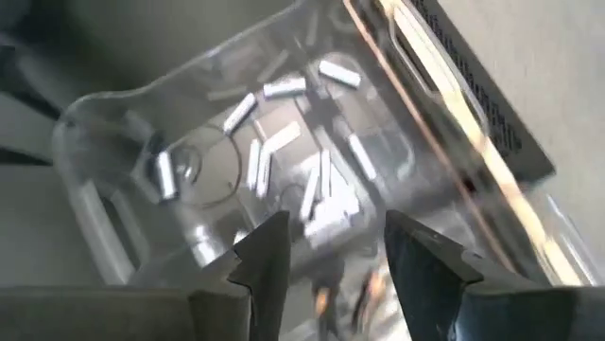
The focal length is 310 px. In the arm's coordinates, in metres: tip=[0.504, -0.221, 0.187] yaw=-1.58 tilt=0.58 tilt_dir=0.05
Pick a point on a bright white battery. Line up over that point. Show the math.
Bright white battery: pixel (290, 86)
Going straight down, the gripper lands at: (324, 234)
Error right in the image: about -0.032 m
Error up in the image: about 0.143 m
Image right, in the arm's axes = (cos(yaw), sin(yaw)) = (cos(-1.58), sin(-1.58)) = (-0.009, -1.000)
Image up, in the arm's axes = (-sin(yaw), cos(yaw)) = (1.000, -0.009)
Move = error right * image right + error up * image up = -0.032 * (-0.009, -1.000) + 0.143 * (1.000, -0.009) = (0.143, 0.031) m
Goal = tip + move = (0.504, -0.221) + (0.143, 0.031) = (0.647, -0.190) m
Length of the move = sqrt(0.143^2 + 0.031^2) = 0.146 m
Lined up before the move (within 0.02 m)? 0.146 >= 0.02, so no
